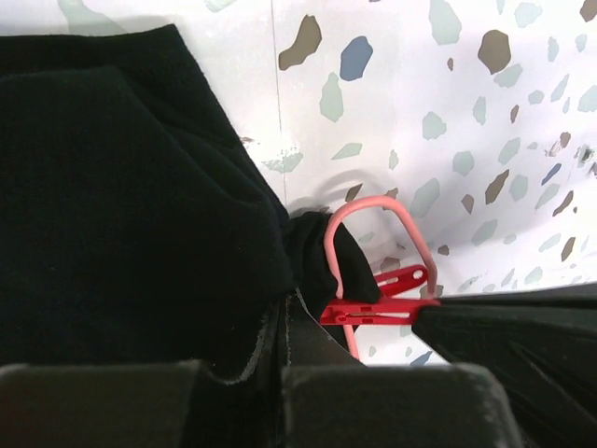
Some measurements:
Q1. Given 8.1 cm, is the point at (230,409) nearer the camera than that? (yes/no)
A1. yes

Q2. which one closer to camera, the point at (414,184) or the point at (235,270)? Reply in plain English.
A2. Going with the point at (235,270).

Q3. Is the point at (526,124) more than 8 cm from where the picture was taken? (yes/no)
A3. yes

Q4. The point at (491,344) or the point at (474,153): which one is nearer the camera? Reply in plain English.
A4. That's the point at (491,344).

Q5. From this vantage point, how far off is the point at (533,178)? A rough figure will do. Reply in plain English.
A5. Somewhere near 21 cm.

